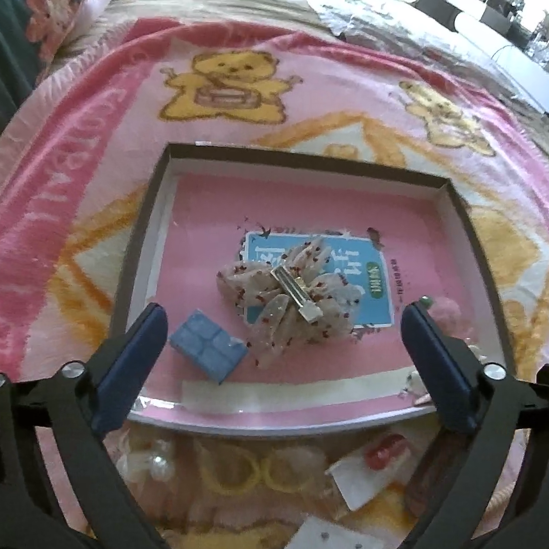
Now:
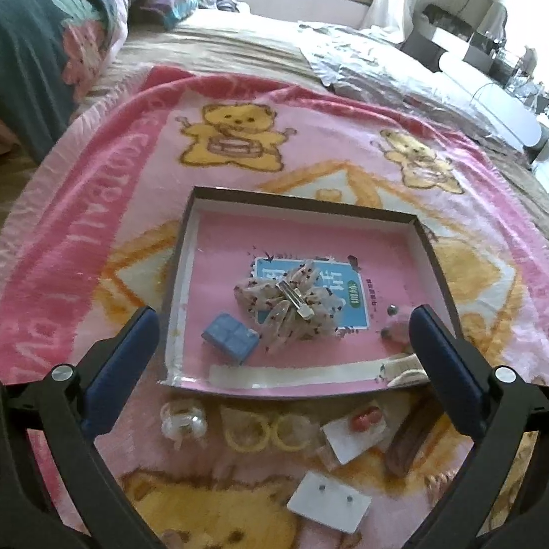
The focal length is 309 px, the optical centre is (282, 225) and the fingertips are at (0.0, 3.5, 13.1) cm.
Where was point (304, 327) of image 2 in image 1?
[308, 331]
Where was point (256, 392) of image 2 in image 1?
[241, 421]
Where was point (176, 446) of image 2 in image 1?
[139, 487]
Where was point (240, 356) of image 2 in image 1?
[219, 373]
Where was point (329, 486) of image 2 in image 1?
[333, 533]
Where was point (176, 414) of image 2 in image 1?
[136, 449]
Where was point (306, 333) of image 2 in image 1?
[311, 337]
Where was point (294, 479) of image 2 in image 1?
[291, 523]
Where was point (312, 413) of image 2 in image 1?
[316, 443]
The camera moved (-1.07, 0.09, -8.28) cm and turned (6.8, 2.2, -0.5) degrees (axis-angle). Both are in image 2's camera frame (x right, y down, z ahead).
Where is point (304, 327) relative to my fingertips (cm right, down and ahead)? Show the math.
Same point in image 1: (308, 331)
Lens distortion: small
With the camera's turn undone = (308, 331) rotated by (-6.8, -2.2, 0.5) degrees = (296, 374)
Parallax in y = 374 - 327 = 47 px
Pixels from centre = 374 - 225 = 149 px
Depth = (focal length * move down - pixels from centre * move ahead) / parallax = (309 * 0.09 - 149 * (-8.28)) / 47 = (27.81 - (-1233.72)) / 47 = 1261.53 / 47 = 26.8 cm
Right of the camera ≈ 2.0 cm
Down from the camera ≈ 9.2 cm
Offset = (right, down, depth) - fingertips = (2.0, 9.2, 26.8) - (0.0, 3.5, 13.1) = (2.0, 5.7, 13.7) cm
Between the fingers? no
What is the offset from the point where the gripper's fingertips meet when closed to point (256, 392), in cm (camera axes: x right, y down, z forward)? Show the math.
Same point in image 1: (241, 421)
Lens distortion: too large to triangulate
Depth by eye ≈ 23.4 cm
Right of the camera ≈ -2.2 cm
Down from the camera ≈ 14.1 cm
Offset = (right, down, depth) - fingertips = (-2.2, 14.1, 23.4) - (0.0, 3.5, 13.1) = (-2.2, 10.6, 10.3) cm
Between the fingers? no
